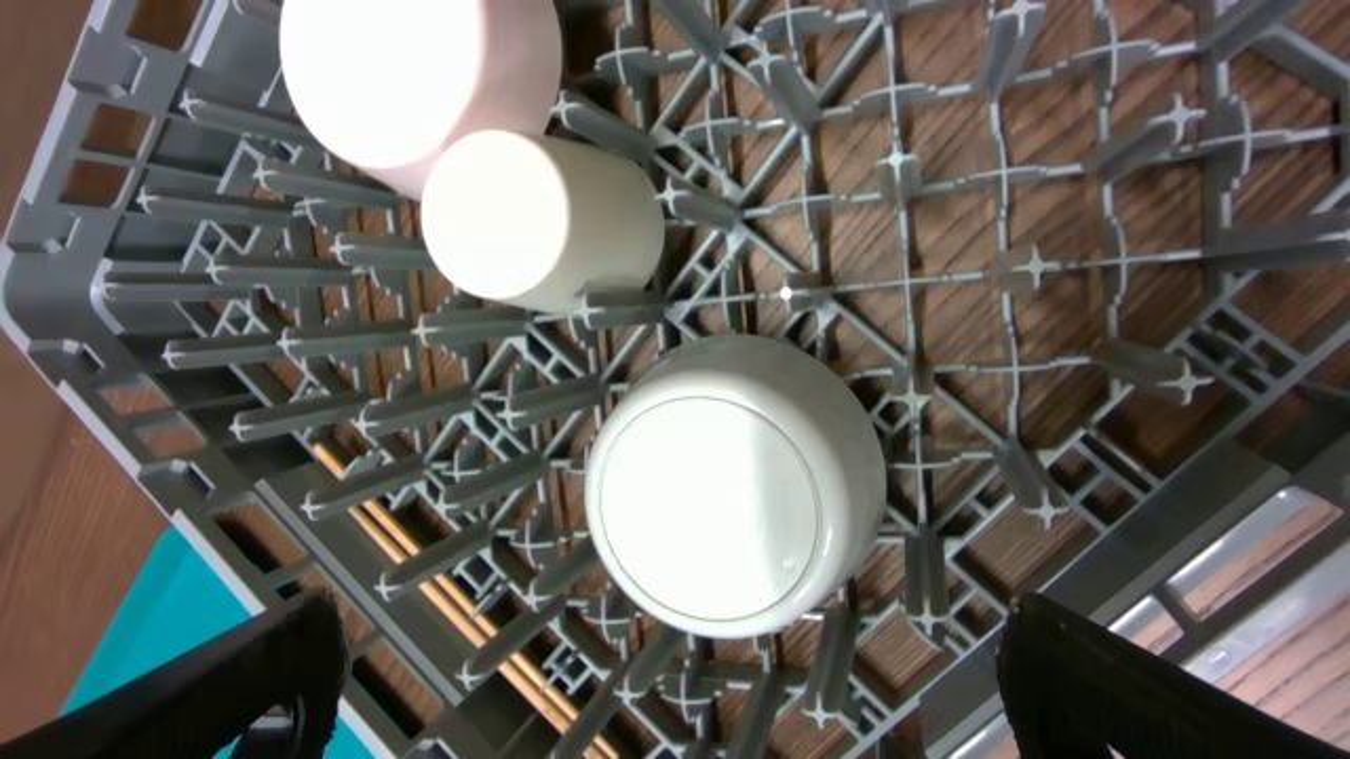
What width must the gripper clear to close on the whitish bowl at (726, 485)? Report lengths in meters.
0.113m.
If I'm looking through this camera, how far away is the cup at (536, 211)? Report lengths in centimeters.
22.7cm.
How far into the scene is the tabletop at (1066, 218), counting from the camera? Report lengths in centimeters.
27.1cm.
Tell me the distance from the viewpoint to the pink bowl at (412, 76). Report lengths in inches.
10.2in.
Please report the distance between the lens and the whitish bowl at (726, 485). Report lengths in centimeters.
23.6cm.
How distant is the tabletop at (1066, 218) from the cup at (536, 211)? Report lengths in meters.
0.207m.
